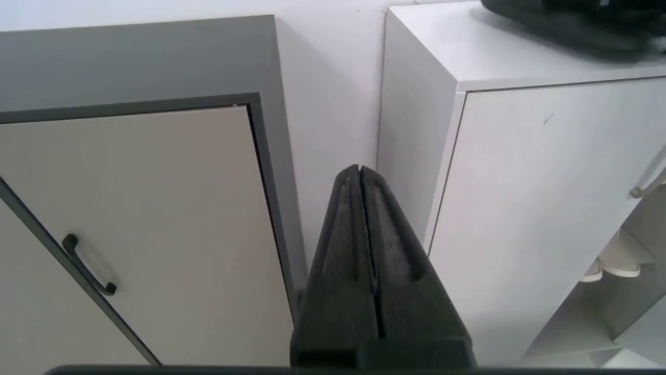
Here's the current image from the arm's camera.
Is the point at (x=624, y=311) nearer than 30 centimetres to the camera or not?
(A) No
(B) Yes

(A)

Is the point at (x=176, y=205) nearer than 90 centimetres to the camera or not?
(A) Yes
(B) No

(A)

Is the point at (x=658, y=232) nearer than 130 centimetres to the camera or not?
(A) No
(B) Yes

(B)

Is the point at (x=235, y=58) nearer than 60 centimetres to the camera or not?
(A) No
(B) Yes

(B)

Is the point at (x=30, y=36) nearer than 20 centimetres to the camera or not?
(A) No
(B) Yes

(A)

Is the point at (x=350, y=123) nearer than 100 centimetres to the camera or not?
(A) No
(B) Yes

(B)

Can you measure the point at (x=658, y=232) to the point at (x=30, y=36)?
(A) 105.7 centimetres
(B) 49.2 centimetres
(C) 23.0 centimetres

(A)

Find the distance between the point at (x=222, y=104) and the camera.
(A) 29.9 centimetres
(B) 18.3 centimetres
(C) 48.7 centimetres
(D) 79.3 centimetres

(A)

